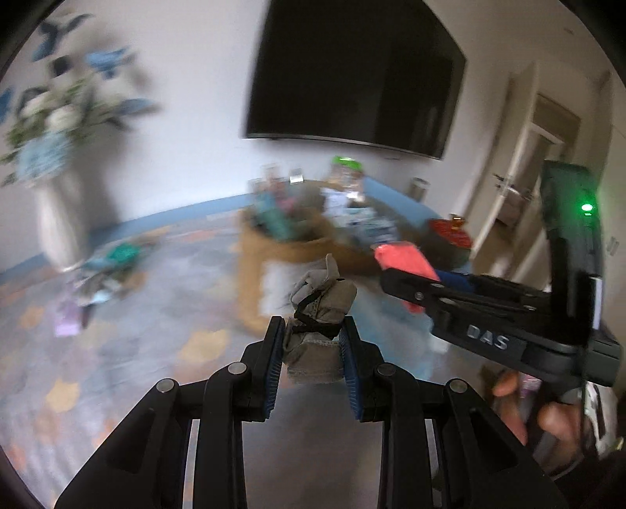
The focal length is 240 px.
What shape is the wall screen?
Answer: Rectangular
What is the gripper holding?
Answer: A bundled grayish-beige cloth with a dark band
Who's farther from the camera here, the patterned tablecloth at [129, 352] or the point at [349, 347]?
Answer: The patterned tablecloth at [129, 352] is more distant.
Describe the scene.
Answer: A gripper is seen up close over a table with a patterned covering, where a basket and various small items sit. A vase of blue and white flowers stands on the left, and a large dark screen hangs on the white wall. On the right, a hand is near a second black device with a green light, and a door stands open behind it.
